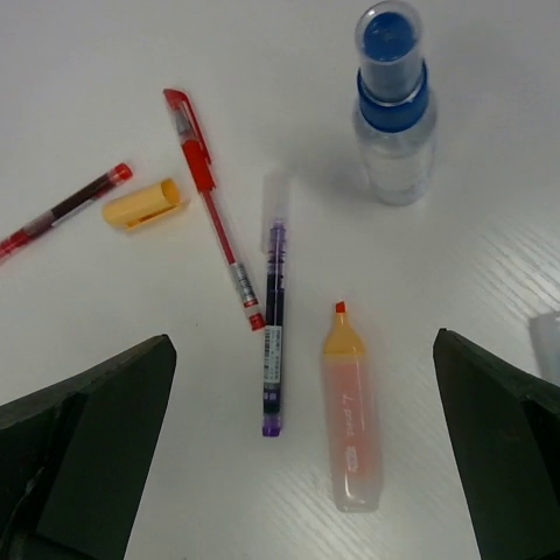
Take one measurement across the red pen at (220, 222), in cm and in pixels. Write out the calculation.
True size ≈ 14.6 cm
Endpoints: (174, 90), (258, 330)
Size in the image = √((258 − 174)² + (330 − 90)²) = 254 px
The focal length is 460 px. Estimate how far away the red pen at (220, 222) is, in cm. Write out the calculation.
Depth = focal length × true size / size in the image = 460 × 14.6 / 254 = 26.4 cm
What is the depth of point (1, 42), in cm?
29.5
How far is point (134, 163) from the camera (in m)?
0.271
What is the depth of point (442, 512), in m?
0.225
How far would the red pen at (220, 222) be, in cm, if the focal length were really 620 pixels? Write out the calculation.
Depth = focal length × true size / size in the image = 620 × 14.6 / 254 = 35.6 cm
